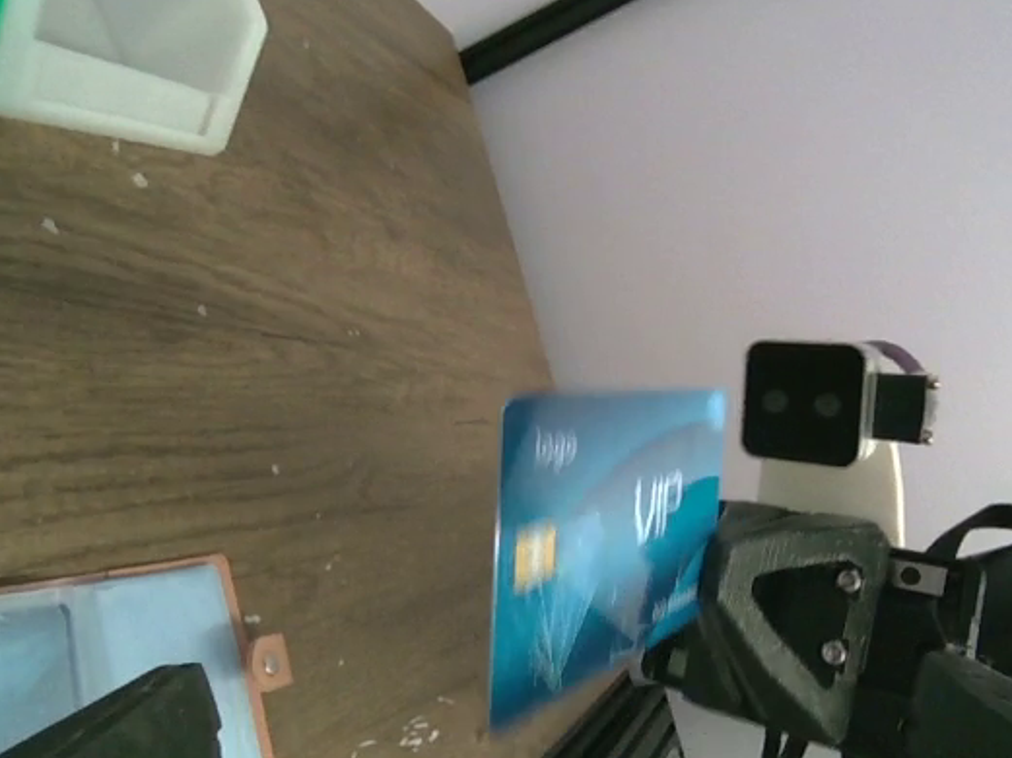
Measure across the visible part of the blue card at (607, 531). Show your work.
Physical span ≈ 5.2 cm
Opposite edges: (600, 673), (615, 393)
Span in pixels = sqrt((615 - 600)^2 + (673 - 393)^2) = 280 px
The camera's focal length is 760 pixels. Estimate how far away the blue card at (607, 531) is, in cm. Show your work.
Distance = focal length * physical span / span in pixels = 760 * 5.2 / 280 = 14.1 cm
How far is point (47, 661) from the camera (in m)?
0.246
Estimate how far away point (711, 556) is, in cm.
18.0
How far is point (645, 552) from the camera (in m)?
0.153
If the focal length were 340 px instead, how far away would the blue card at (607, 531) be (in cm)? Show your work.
Distance = focal length * physical span / span in pixels = 340 * 5.2 / 280 = 6.3 cm
